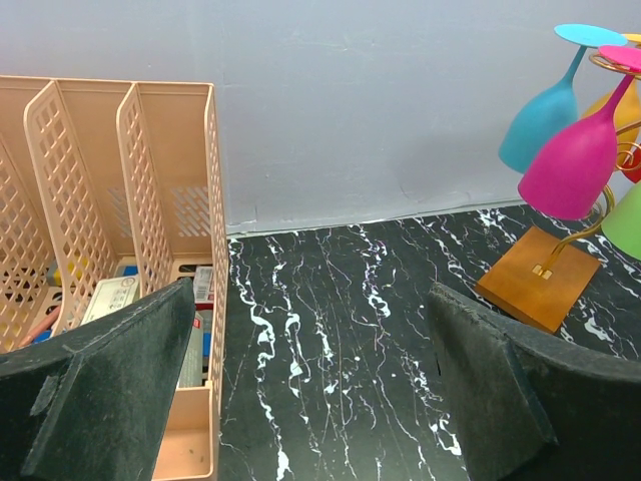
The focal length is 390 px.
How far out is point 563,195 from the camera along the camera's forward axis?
17.10 inches

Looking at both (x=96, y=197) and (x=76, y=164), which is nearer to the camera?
(x=76, y=164)

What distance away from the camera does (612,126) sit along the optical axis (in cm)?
40.3

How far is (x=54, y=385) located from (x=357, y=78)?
576mm

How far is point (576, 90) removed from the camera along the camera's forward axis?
0.693 metres

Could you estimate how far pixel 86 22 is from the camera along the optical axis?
44.0 cm

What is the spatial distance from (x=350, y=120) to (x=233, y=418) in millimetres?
446

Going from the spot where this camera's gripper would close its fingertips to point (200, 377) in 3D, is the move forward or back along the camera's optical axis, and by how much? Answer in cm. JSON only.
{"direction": "forward", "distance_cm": 27.4}

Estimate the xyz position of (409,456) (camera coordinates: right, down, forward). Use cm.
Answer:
(10.3, 22.8, 41.7)

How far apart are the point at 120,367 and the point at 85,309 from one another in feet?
1.447

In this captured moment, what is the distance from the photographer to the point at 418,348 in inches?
20.45

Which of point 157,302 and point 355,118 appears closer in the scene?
point 157,302

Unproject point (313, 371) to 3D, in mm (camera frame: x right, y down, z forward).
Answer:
(1, 158, 483)

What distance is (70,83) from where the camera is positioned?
0.407 metres

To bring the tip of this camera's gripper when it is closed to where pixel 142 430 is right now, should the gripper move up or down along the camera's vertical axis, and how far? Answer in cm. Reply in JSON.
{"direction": "down", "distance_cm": 3.2}

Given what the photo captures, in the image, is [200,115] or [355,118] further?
[355,118]

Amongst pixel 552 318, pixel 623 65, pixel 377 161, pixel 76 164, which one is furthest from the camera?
pixel 377 161

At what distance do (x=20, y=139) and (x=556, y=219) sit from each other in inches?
34.25

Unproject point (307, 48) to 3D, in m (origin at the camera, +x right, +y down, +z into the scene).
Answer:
(-0.007, -0.261, 0.525)

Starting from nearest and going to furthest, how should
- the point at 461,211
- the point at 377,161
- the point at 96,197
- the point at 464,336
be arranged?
1. the point at 464,336
2. the point at 96,197
3. the point at 377,161
4. the point at 461,211

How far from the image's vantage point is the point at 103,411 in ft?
0.283

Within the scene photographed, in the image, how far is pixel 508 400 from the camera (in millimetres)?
85

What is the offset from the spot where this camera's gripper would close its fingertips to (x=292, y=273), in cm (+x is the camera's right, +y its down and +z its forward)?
(-2.9, 2.7, 45.3)

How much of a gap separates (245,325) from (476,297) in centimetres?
34.5

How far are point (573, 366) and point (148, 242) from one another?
0.455m

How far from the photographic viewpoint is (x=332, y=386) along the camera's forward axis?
0.470m

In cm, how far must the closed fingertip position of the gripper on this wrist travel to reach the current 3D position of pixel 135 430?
7.2
